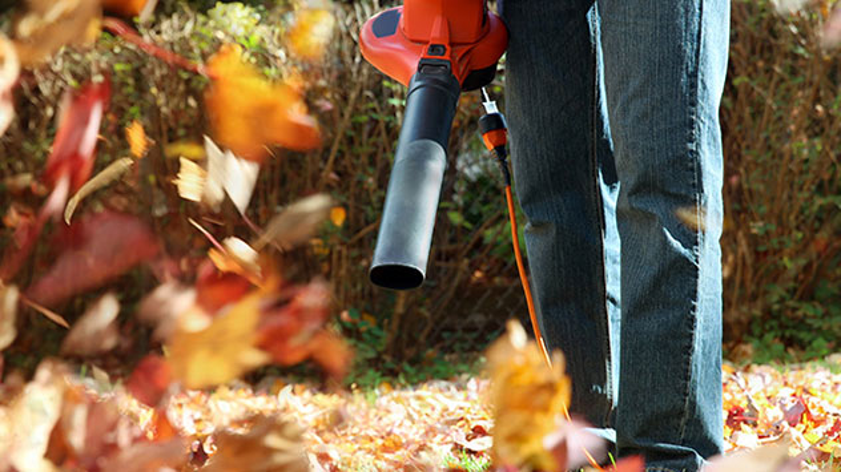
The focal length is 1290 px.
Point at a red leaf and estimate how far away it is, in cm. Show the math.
Position in the image: (95, 255)
Edges: (29, 297), (144, 224)
Size in the image = √((144 − 29)² + (297 − 224)²) = 136 px
Actual size ≈ 8.5 cm
Distance from the camera = focal length × actual size / size in the image = 1290 × 8.5 / 136 = 80.6 cm
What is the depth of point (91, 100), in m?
0.76
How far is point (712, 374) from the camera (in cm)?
135.6
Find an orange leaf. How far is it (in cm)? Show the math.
Position in the image: (254, 109)
Edges: (208, 69), (306, 149)
Size in the image = √((306 − 208)² + (149 − 69)²) = 127 px
Actual size ≈ 9.0 cm
Distance from the camera = focal length × actual size / size in the image = 1290 × 9.0 / 127 = 91.4 cm
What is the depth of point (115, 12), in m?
0.78
